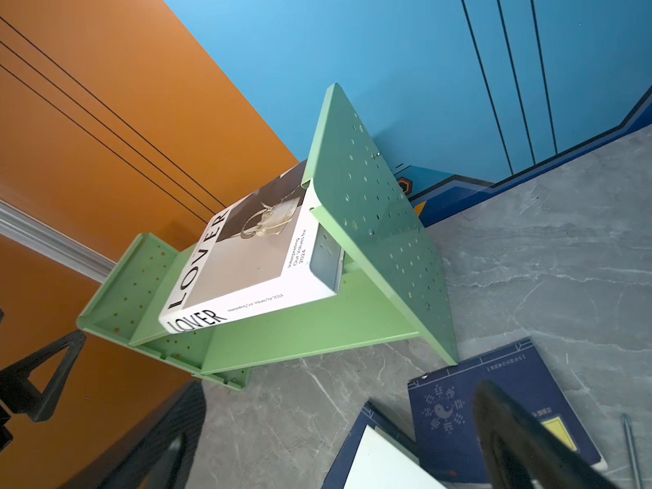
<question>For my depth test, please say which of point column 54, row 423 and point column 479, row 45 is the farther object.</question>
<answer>Point column 54, row 423</answer>
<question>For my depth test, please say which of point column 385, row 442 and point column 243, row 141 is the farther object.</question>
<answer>Point column 243, row 141</answer>
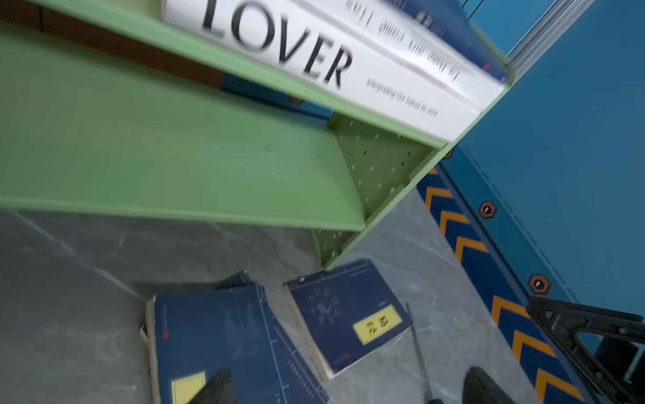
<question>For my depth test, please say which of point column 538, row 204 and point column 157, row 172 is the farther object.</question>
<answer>Point column 538, row 204</answer>
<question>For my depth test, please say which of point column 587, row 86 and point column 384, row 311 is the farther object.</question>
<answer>Point column 587, row 86</answer>
